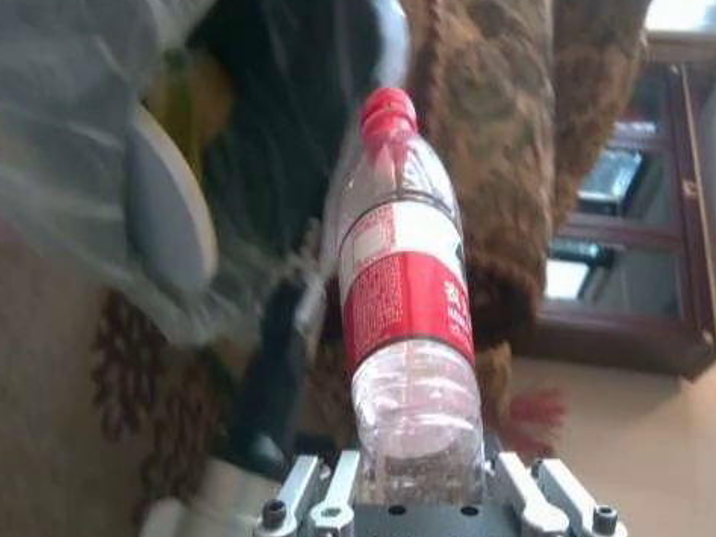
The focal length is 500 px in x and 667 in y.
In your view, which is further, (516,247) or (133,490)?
(133,490)

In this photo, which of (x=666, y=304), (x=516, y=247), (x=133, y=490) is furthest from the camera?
(x=666, y=304)

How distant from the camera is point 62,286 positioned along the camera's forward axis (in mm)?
707

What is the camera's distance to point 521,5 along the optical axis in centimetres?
64.5

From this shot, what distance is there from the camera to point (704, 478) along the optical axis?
2.42 metres

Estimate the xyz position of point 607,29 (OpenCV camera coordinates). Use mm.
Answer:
(531, -382, 1013)

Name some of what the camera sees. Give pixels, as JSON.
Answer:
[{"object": "bag-lined bin", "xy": [132, 86]}, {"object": "bottle", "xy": [409, 315]}]

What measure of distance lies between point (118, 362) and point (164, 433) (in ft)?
0.68

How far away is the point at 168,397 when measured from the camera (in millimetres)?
1005

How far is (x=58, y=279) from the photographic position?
0.70 meters

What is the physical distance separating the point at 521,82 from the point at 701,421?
2.66 m

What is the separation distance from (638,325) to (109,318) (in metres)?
2.43

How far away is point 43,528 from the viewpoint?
27.67 inches

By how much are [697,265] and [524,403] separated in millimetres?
1038

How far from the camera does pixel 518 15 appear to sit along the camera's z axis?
0.64 meters

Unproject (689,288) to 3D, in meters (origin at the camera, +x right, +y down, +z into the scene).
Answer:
(1.697, 0.074, 2.380)

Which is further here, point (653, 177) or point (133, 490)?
point (653, 177)

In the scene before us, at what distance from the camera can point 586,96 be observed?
1.16 meters
